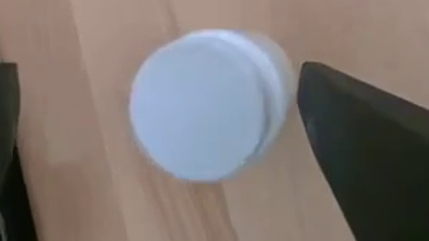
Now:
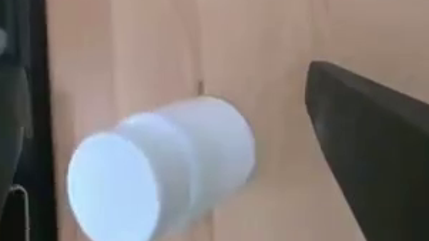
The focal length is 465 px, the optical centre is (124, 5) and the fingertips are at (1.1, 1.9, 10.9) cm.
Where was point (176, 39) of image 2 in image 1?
[143, 2]
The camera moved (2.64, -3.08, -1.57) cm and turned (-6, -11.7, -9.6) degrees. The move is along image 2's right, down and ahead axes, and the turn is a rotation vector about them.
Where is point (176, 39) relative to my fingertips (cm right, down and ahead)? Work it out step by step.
Same point in image 1: (143, 2)
Lens distortion: small
With the camera's turn undone = (143, 2) rotated by (6, 11.7, 9.6) degrees = (245, -36)
Disparity in y = -36 - 39 = -75 px
Pixels from centre = -36 - 5 = -41 px
Depth = (focal length · move down - pixels from centre · move ahead) / disparity = (465 · (-3.08) - (-41) · (-1.57)) / (-75) = (-1432.2 - 64.37) / (-75) = -1496.57 / (-75) = 20.0 cm
Right of the camera = (x - centre x) · depth / focal length = (176 - 124) · 20.0 / 465 = 2.2 cm
Down from the camera = (y - centre y) · depth / focal length = (39 - 5) · 20.0 / 465 = 1.5 cm
From the fingertips = (right, down, depth) - fingertips = (2.2, 1.5, 20.0) - (1.1, 1.9, 10.9) = (1.1, -0.4, 9.1) cm
If I closed now, would that point be between the fingertips? no
